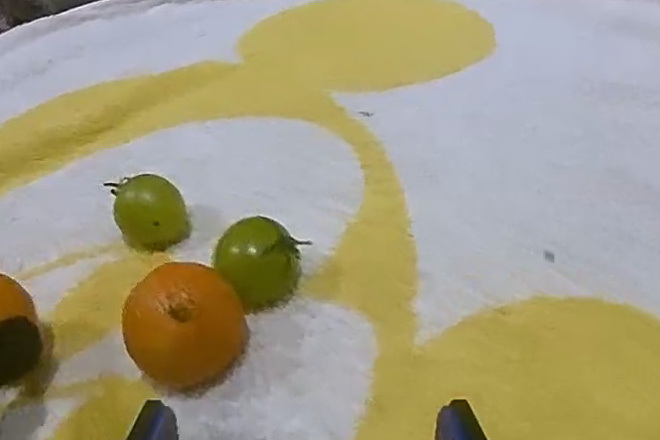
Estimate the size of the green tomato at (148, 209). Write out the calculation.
Physical span: about 3.1 cm
Edge pixels: (138, 175), (161, 248)
Span in the image = sqrt((161 - 138)^2 + (248 - 175)^2) = 77 px
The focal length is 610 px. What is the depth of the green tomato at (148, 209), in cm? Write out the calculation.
Depth = focal length * physical span / span in the image = 610 * 3.1 / 77 = 24.6 cm
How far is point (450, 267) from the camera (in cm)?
20.6
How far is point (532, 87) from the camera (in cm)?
26.7
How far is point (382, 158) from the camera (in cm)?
25.1
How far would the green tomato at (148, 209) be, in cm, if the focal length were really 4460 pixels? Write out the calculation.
Depth = focal length * physical span / span in the image = 4460 * 3.1 / 77 = 179.6 cm
